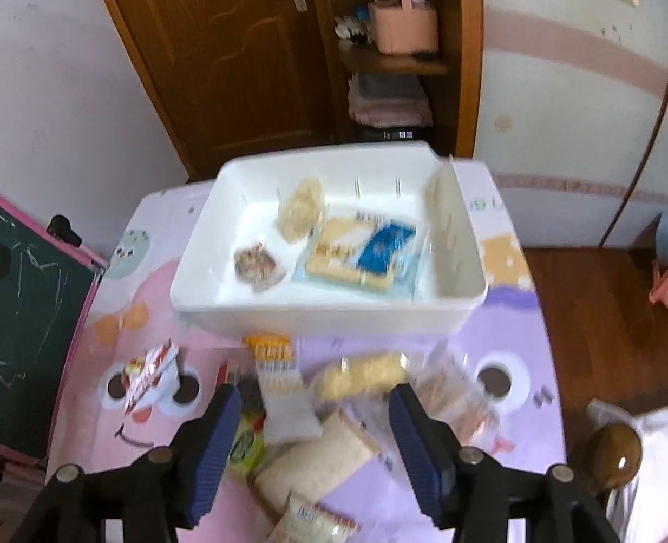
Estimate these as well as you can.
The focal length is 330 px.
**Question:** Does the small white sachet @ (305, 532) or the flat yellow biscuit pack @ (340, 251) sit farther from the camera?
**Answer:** The flat yellow biscuit pack.

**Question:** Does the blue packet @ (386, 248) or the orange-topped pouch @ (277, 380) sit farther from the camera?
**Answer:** The blue packet.

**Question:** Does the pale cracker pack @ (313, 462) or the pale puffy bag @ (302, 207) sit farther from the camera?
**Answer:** The pale puffy bag.

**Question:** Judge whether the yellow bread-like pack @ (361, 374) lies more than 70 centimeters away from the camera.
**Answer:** No.

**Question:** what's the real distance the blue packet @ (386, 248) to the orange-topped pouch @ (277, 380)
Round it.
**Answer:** 18 centimeters.

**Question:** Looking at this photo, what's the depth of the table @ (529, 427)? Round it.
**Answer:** 26 centimeters.

